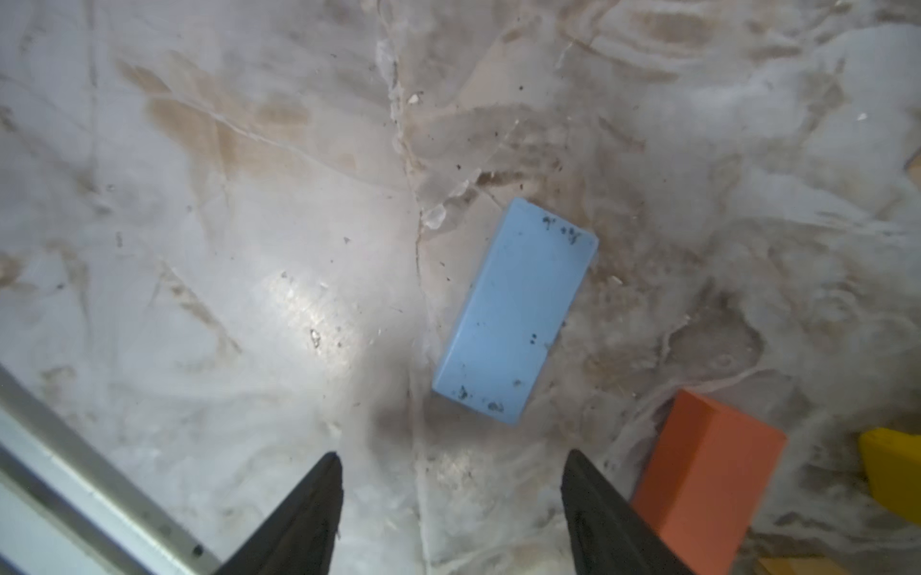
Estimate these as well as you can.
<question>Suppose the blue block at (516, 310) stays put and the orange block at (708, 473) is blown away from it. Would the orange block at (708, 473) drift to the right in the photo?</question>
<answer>yes</answer>
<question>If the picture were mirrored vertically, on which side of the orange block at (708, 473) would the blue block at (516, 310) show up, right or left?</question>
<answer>left</answer>
